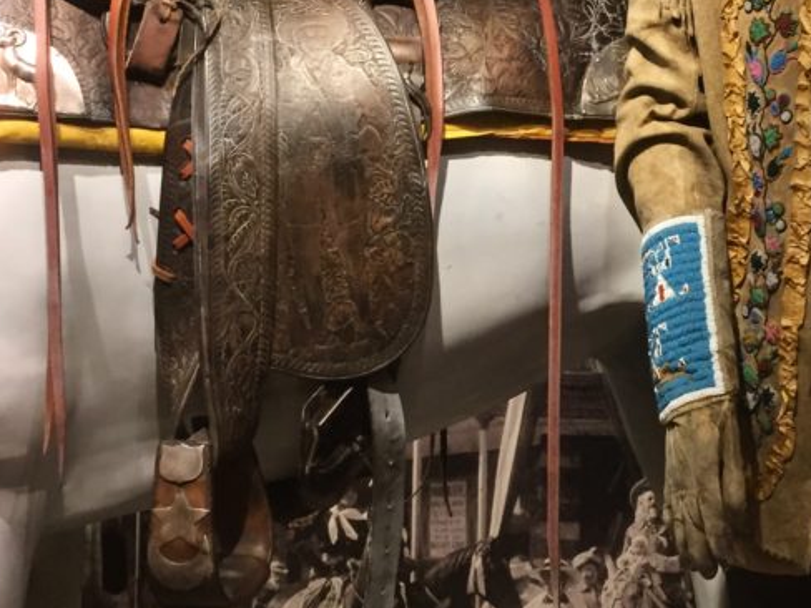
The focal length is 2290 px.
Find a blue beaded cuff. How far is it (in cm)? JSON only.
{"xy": [680, 314], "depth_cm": 212.1}
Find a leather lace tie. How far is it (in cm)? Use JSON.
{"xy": [550, 228], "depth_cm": 254.7}
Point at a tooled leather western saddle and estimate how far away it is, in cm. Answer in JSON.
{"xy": [260, 110], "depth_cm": 245.5}
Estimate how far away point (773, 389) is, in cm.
210.8
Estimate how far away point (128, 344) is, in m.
2.483
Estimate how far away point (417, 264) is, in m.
2.481
